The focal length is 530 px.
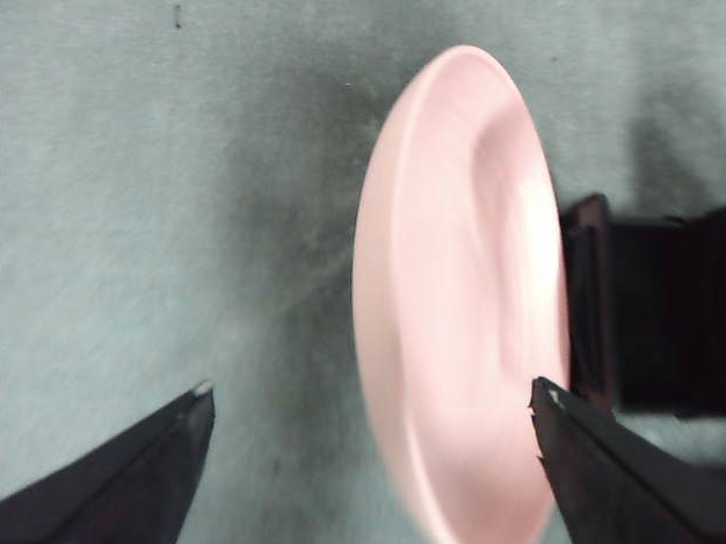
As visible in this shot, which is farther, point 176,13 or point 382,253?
point 176,13

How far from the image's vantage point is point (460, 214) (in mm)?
254

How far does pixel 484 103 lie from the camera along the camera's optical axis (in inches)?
9.87

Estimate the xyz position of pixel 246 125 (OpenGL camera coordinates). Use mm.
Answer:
(-69, 87, -315)

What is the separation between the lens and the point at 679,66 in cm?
34.9

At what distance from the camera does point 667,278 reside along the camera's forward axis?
1.019 ft

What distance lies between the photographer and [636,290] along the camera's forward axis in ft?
1.013

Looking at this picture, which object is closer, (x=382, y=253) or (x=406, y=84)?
(x=382, y=253)

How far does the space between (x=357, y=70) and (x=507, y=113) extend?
0.109m

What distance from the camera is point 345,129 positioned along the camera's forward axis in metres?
0.321

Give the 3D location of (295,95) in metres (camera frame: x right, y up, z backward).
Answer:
(-0.041, 0.107, -0.321)

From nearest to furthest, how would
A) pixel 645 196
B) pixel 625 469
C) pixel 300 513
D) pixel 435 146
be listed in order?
pixel 625 469 < pixel 435 146 < pixel 300 513 < pixel 645 196

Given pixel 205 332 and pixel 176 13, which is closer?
pixel 205 332

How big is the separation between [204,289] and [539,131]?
0.743ft

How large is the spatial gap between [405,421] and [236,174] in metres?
0.209

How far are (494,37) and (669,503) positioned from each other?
0.326m

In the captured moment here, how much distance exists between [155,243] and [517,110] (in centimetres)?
20.9

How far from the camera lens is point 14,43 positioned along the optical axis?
311mm

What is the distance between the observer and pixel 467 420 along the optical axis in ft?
0.764

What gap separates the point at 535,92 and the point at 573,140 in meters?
0.040

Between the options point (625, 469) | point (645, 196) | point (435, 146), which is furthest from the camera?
point (645, 196)

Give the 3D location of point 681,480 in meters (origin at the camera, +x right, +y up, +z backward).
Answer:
(0.048, -0.031, -0.079)

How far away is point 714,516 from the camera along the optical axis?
0.070 meters
